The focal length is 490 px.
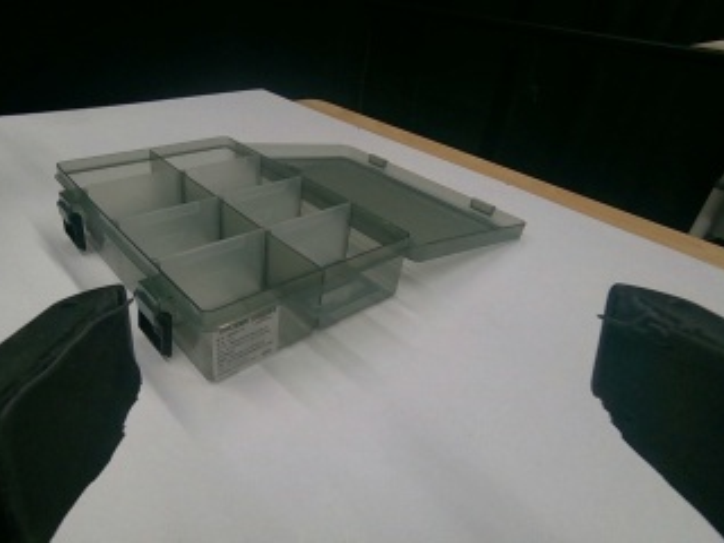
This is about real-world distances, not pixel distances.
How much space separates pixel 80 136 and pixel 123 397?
0.480m

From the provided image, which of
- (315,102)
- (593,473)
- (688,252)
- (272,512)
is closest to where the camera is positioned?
(272,512)

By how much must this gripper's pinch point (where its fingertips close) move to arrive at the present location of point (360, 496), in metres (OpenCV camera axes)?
(0.001, 0.078, 0.072)

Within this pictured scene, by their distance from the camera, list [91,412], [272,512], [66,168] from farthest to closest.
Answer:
[66,168]
[272,512]
[91,412]

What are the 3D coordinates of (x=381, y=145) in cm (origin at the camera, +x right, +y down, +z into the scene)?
(2.0, -13.7, 54.0)

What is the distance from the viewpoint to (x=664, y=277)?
375 millimetres

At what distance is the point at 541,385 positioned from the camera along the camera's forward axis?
0.253 meters

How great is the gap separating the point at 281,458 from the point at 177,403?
0.052 metres

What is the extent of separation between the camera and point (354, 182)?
1.402ft

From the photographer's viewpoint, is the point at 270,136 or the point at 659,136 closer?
the point at 270,136

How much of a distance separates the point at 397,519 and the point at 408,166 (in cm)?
37.0

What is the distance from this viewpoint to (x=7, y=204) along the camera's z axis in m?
0.330

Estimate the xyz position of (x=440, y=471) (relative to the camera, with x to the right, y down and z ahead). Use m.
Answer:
(0.031, 0.080, 0.200)

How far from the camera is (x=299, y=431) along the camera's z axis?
8.09 inches

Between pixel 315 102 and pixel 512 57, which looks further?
pixel 512 57

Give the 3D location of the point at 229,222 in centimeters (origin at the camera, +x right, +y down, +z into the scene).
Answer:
(-7.9, -2.9, 28.7)

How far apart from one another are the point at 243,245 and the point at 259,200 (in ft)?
0.212

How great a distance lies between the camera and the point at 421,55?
149.6cm

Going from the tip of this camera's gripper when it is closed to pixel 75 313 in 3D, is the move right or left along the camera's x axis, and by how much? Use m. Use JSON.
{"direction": "left", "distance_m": 0.039}

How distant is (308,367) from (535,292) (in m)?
0.165

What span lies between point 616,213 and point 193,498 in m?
0.445

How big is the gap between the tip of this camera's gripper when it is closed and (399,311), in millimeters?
176

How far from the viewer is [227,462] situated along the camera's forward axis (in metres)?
0.187

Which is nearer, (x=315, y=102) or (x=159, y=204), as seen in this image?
(x=159, y=204)

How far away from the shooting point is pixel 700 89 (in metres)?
1.464

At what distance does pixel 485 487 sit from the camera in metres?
0.197

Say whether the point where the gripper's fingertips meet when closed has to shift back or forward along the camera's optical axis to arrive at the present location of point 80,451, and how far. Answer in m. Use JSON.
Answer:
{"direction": "back", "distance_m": 0.052}
